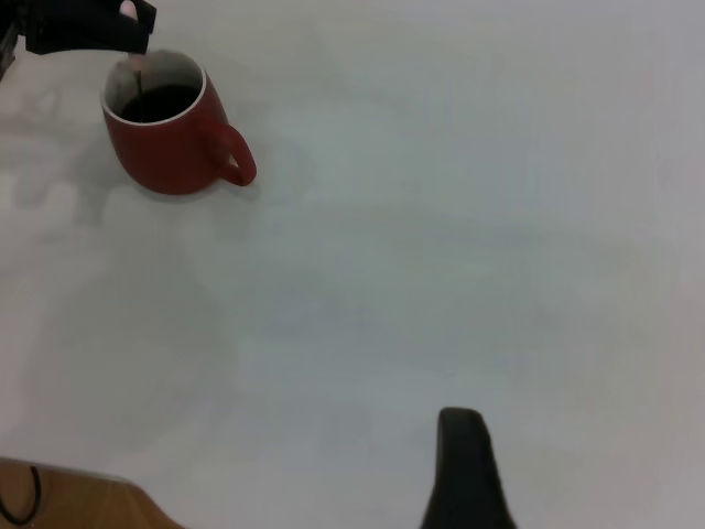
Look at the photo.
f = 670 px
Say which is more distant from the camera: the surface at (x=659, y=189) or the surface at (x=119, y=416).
surface at (x=659, y=189)

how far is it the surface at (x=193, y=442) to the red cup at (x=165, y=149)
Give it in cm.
22.2

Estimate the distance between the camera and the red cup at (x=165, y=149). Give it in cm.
52.0

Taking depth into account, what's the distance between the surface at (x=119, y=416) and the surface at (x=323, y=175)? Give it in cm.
25.7

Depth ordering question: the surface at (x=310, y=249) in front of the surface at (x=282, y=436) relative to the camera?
no

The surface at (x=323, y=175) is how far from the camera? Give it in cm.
58.7

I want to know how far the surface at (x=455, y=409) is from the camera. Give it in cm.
48.4

